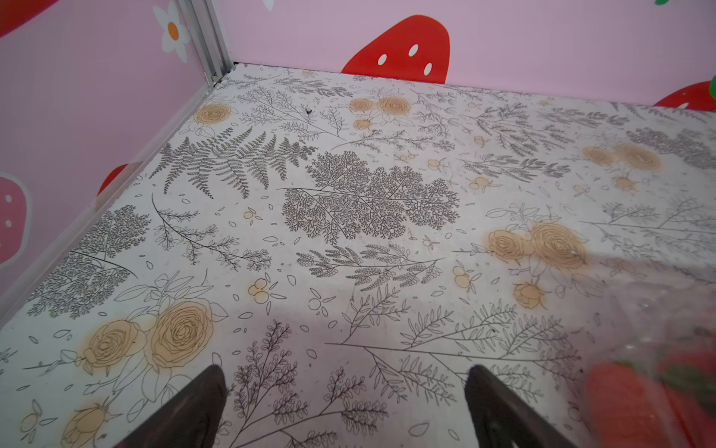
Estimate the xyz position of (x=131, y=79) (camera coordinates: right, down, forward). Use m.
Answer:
(-0.264, -0.174, 0.303)

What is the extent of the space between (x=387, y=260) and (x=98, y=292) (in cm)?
22.1

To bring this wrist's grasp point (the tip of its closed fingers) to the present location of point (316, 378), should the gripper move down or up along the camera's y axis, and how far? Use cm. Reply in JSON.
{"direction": "down", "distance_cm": 3.7}

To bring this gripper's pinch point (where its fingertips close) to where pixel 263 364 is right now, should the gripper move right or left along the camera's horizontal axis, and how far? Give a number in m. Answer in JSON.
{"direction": "left", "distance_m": 0.056}

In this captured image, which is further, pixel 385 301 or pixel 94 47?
pixel 94 47

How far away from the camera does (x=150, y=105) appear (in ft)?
1.057

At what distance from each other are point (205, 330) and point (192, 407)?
113 mm

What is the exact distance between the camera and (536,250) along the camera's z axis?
0.209m

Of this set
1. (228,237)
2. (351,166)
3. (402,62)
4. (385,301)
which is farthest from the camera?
(402,62)

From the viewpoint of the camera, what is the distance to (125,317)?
17.7 cm

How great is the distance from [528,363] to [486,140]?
0.765ft

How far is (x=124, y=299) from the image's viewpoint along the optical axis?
18.4 centimetres

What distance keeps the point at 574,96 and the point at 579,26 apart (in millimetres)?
85

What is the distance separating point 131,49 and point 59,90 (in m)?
0.091

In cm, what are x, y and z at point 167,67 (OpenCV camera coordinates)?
(-24.5, -20.9, 33.7)

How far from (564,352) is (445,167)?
0.582ft

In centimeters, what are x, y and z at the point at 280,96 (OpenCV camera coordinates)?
(-10.0, -18.3, 36.3)

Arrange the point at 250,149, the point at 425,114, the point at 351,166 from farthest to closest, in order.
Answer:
the point at 425,114, the point at 250,149, the point at 351,166

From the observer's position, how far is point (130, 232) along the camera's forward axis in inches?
8.83

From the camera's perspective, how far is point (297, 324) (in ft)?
0.580

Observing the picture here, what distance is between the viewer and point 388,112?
1.108 feet

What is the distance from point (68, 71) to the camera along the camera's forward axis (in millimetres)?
255

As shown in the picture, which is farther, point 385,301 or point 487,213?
point 487,213

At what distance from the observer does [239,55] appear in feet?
1.391

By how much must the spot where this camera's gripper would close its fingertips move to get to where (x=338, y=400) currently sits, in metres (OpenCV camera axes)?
(-0.007, 0.047, 0.060)

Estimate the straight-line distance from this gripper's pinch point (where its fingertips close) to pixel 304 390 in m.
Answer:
0.080

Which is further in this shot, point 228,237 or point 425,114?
point 425,114
